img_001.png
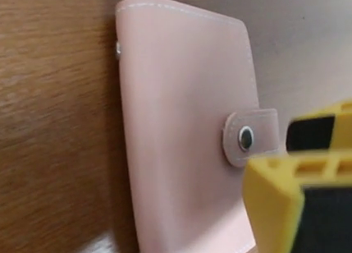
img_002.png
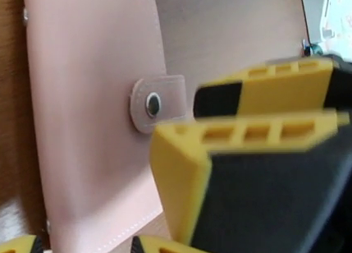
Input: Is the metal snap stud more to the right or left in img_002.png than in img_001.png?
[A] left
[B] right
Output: [A]
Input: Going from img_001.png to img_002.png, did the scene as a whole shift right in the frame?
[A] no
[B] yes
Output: [A]
